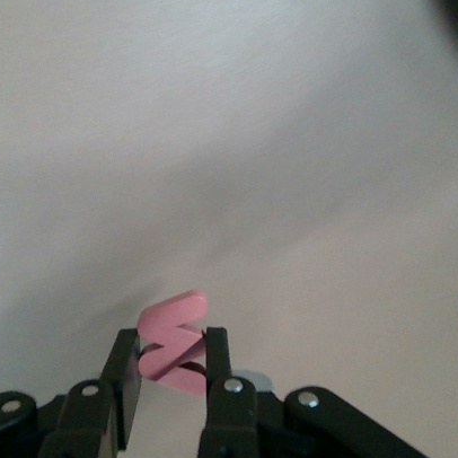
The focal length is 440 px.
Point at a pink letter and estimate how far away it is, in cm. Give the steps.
Pixel: (170, 338)
Opposite edges: (171, 387), (172, 298)
Span in pixels = sqrt((172 - 171)^2 + (387 - 298)^2) = 89 px
Physical span: about 3.1 cm
Depth = focal length * physical span / span in pixels = 440 * 3.1 / 89 = 15.3 cm
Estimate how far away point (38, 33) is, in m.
0.200
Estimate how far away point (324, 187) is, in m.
0.228
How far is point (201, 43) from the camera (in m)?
0.209
